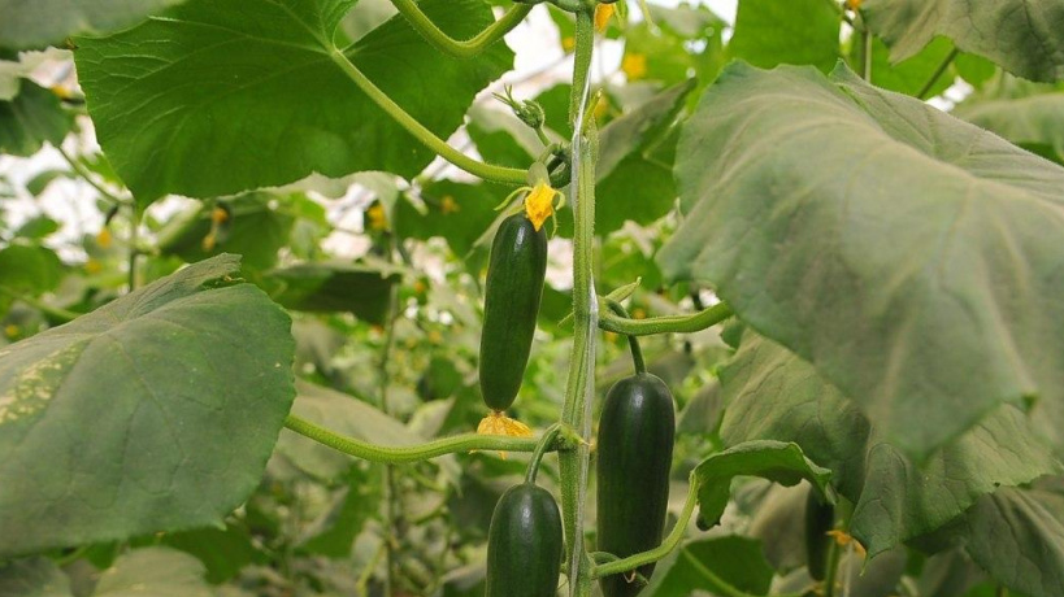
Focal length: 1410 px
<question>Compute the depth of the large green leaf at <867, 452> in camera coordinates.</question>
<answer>842 millimetres</answer>
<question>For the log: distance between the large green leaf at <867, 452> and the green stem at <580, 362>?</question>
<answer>195 millimetres</answer>
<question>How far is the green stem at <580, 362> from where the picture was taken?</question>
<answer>762 millimetres</answer>
